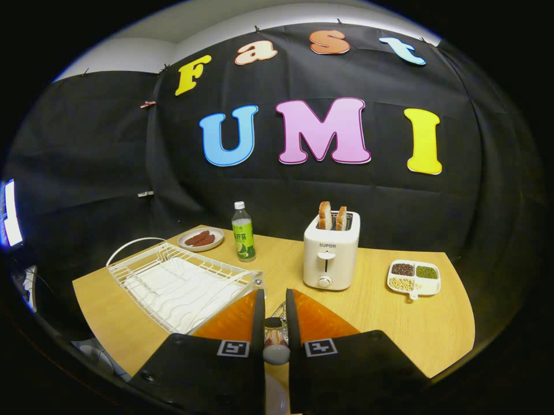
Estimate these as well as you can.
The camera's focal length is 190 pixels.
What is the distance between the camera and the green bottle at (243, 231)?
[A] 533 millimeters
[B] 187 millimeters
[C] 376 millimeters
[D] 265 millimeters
A
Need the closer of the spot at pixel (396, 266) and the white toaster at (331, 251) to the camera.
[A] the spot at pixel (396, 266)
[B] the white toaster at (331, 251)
B
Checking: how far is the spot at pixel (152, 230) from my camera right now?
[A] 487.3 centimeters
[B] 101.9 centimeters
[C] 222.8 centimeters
B
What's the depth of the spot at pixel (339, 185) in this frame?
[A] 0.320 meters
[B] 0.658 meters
B
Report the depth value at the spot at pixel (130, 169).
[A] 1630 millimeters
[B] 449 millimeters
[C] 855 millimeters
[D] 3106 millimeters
C
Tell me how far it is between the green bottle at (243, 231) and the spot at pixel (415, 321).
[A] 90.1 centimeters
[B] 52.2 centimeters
B
